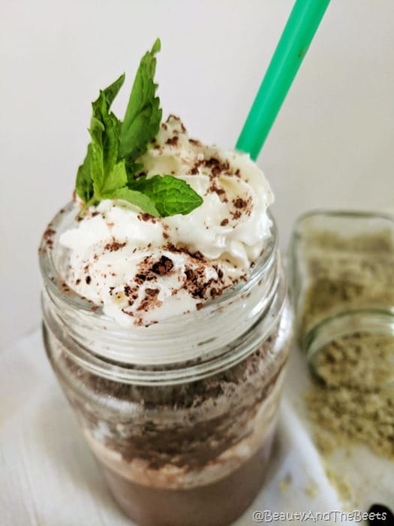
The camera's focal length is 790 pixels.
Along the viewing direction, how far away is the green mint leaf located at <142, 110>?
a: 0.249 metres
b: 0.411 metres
a

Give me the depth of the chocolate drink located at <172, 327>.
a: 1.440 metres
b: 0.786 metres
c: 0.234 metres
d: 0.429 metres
c

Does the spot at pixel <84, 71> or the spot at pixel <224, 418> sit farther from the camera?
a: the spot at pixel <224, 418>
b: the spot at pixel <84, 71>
b

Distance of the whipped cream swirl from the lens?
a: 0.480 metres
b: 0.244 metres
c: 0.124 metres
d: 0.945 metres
b

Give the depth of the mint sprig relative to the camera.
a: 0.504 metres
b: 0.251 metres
b

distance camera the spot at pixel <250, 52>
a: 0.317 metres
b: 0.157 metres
a

